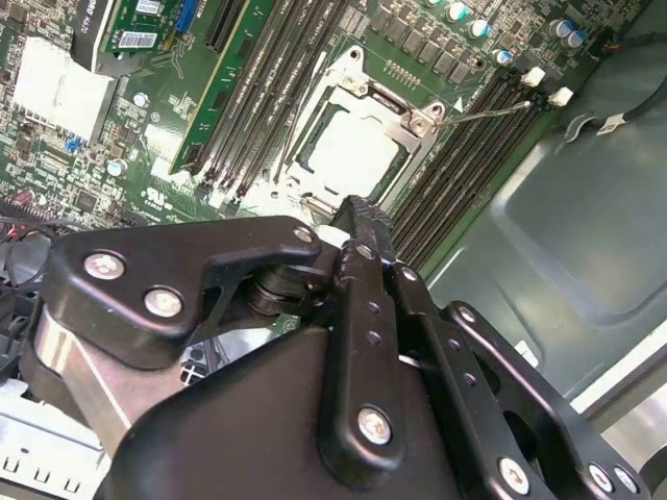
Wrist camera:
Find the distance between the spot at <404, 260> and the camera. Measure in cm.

28.0 centimetres

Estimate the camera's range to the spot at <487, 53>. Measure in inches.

8.8 inches

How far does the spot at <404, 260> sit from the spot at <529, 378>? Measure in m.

0.179 metres

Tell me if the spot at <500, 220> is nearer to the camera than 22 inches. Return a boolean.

true

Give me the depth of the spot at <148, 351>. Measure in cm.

6.5 centimetres

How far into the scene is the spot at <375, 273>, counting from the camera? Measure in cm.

11.6 centimetres

